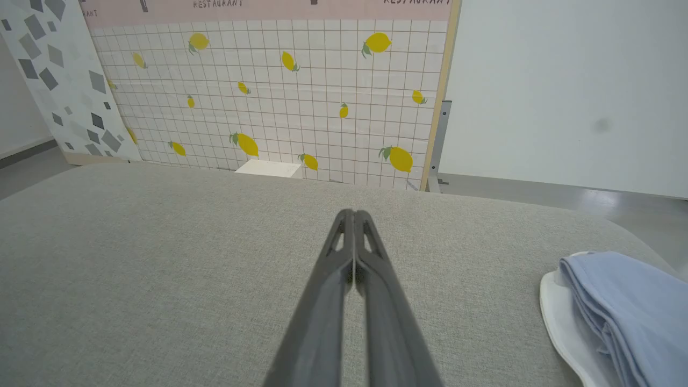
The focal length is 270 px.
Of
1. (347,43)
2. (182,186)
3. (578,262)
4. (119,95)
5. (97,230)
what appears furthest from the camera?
(119,95)

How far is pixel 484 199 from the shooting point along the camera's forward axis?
0.431 meters

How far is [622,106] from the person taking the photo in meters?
0.825

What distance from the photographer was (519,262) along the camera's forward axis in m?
0.300

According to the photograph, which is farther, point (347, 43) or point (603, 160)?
point (603, 160)

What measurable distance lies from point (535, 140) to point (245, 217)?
1.021m

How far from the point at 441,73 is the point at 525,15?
0.316m

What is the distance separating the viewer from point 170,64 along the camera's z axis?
36.39 inches

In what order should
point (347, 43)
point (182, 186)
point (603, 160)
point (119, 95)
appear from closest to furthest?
point (182, 186) → point (347, 43) → point (603, 160) → point (119, 95)

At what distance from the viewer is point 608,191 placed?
97.4 centimetres

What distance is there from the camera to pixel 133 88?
3.328 feet

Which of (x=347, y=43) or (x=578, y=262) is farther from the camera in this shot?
(x=347, y=43)

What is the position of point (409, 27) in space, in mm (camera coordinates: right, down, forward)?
(176, -453, 720)

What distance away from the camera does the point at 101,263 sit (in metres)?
0.292

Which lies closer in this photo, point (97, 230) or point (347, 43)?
point (97, 230)

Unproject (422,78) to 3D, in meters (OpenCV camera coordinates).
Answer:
(0.227, -0.332, 0.773)

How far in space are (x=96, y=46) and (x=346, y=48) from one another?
0.962 metres

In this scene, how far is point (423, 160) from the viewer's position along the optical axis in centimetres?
89.6

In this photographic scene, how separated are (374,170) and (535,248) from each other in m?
0.665

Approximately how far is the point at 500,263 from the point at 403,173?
65.9cm

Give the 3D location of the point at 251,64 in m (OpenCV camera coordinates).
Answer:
(-0.306, -0.419, 0.864)

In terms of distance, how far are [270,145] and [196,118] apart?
1.021 feet

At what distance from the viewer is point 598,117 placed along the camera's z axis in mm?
856
